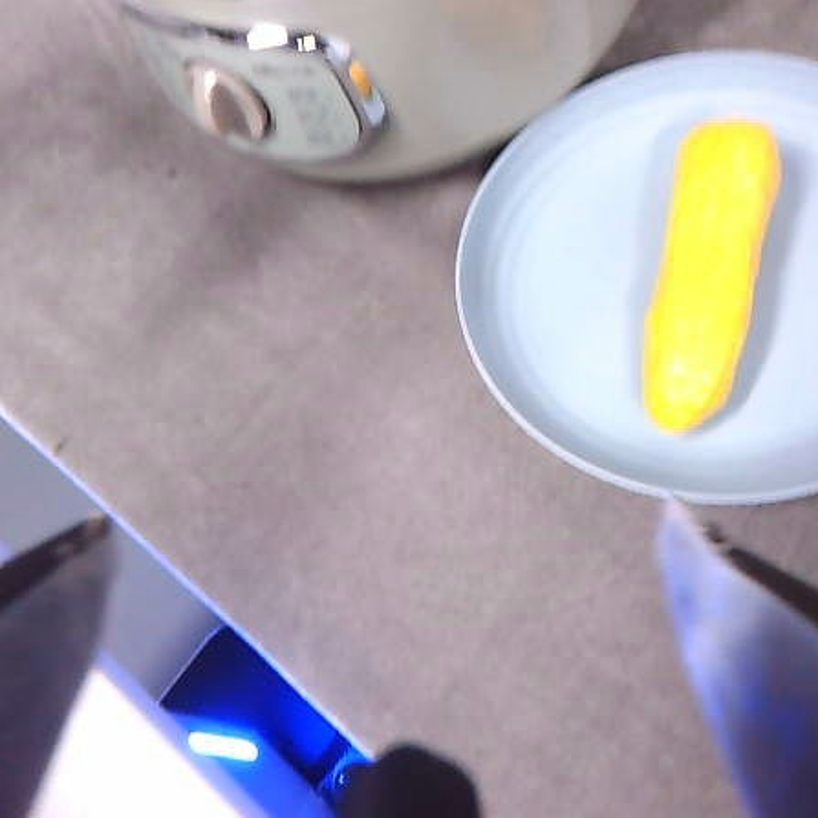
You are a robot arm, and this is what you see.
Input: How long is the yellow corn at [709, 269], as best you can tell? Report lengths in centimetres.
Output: 12.7 centimetres
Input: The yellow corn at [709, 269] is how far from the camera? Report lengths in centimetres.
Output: 31.4 centimetres
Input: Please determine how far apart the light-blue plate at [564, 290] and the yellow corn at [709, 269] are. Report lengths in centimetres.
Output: 6.4 centimetres
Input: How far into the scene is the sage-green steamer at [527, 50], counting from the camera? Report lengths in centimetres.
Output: 33.6 centimetres
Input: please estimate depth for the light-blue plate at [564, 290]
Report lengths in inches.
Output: 14.2 inches
